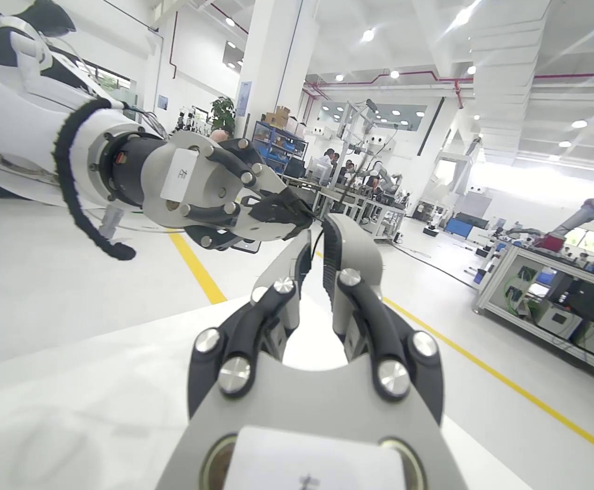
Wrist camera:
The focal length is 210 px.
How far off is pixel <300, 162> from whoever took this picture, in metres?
4.716 metres
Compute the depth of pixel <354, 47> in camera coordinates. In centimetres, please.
485.4 centimetres
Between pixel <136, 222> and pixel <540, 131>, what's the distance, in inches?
328.4 inches
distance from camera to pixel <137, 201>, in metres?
0.162 metres
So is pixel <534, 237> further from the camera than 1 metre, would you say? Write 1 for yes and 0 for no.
1
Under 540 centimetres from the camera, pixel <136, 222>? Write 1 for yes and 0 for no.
1
